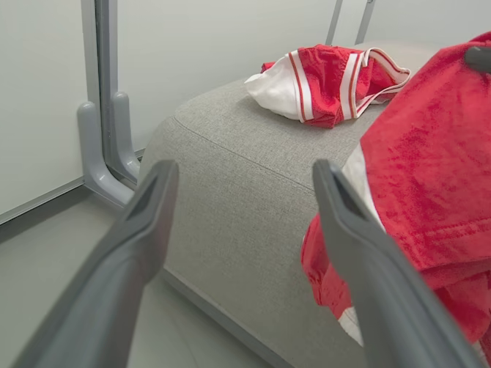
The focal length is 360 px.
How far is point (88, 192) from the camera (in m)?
0.826
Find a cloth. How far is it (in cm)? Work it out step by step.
Pixel: (320, 85)
Endpoints: (324, 126), (330, 46)
Size in the image = √((330 - 324)² + (126 - 46)²) = 80 px
Real size ≈ 9.5 cm
Depth = focal length · real size / size in the image = 360 · 9.5 / 80 = 42.8 cm
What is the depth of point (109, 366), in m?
0.060
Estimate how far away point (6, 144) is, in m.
0.582
